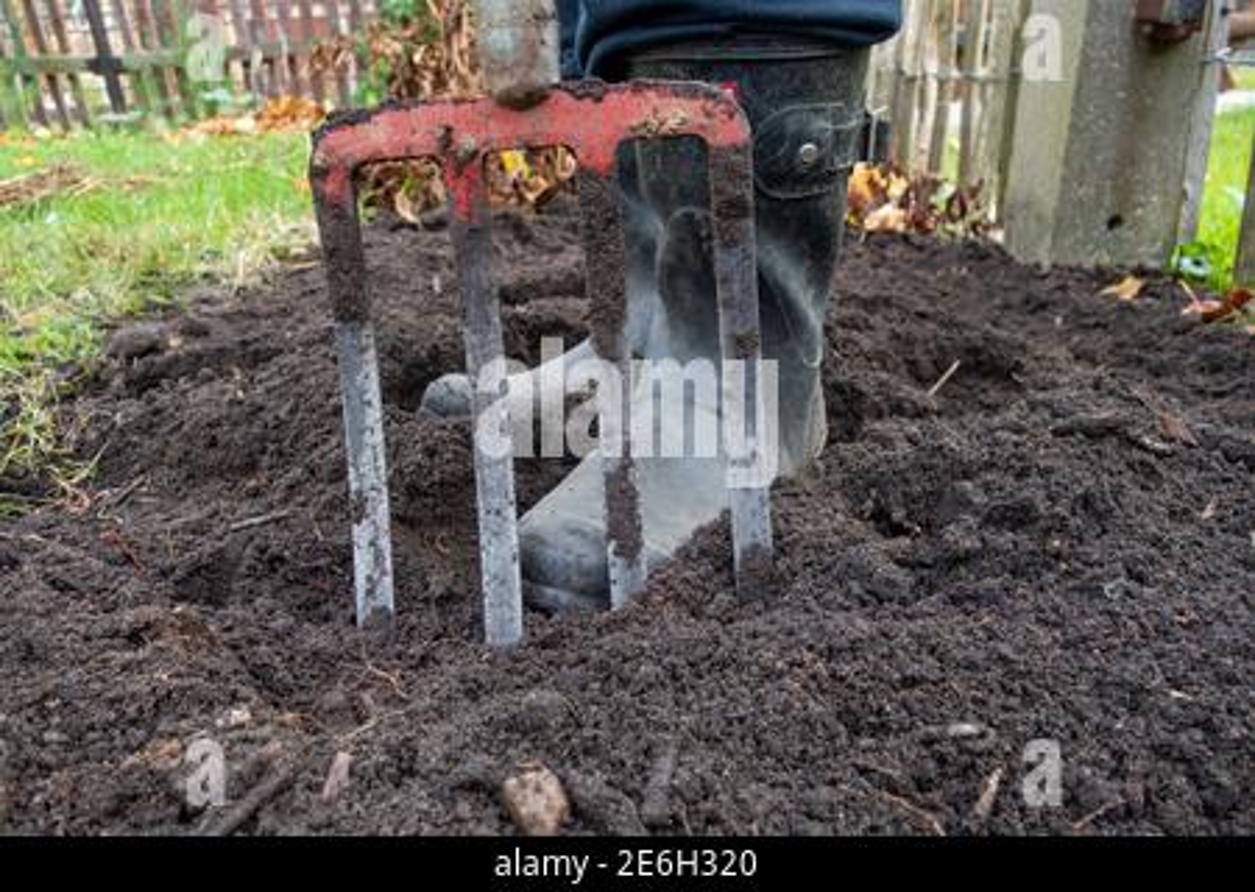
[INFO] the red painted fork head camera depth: 831mm
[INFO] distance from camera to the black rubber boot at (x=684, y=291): 975mm
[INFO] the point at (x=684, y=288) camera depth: 974mm
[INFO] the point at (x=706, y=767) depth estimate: 752mm
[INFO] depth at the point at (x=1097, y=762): 757mm
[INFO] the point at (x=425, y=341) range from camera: 1203mm
